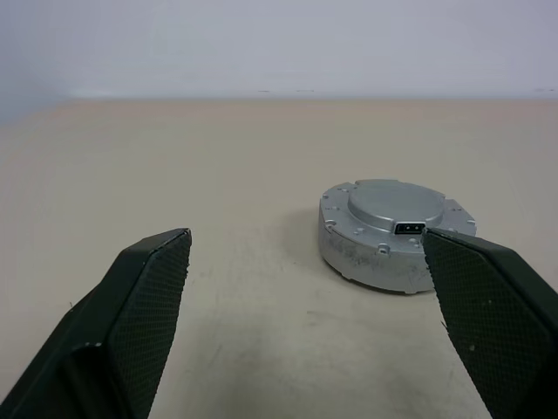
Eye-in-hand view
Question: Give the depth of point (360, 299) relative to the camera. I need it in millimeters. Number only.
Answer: 184

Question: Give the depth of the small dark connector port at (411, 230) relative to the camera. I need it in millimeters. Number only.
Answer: 179

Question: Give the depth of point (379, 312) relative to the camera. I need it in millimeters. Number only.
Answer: 176

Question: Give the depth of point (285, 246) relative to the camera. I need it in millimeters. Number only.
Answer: 225

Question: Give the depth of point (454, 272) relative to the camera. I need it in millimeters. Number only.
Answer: 85

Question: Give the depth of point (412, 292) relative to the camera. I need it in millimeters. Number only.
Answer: 184

